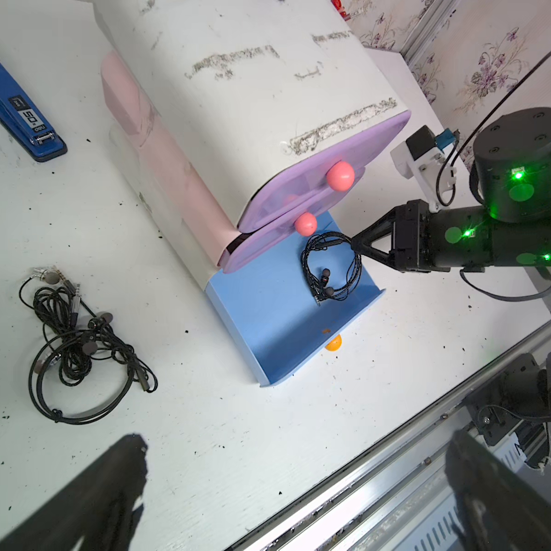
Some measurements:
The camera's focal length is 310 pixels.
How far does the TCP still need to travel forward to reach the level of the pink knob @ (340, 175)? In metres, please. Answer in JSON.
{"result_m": 0.195}
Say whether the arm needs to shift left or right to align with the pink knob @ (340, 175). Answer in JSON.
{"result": "right"}
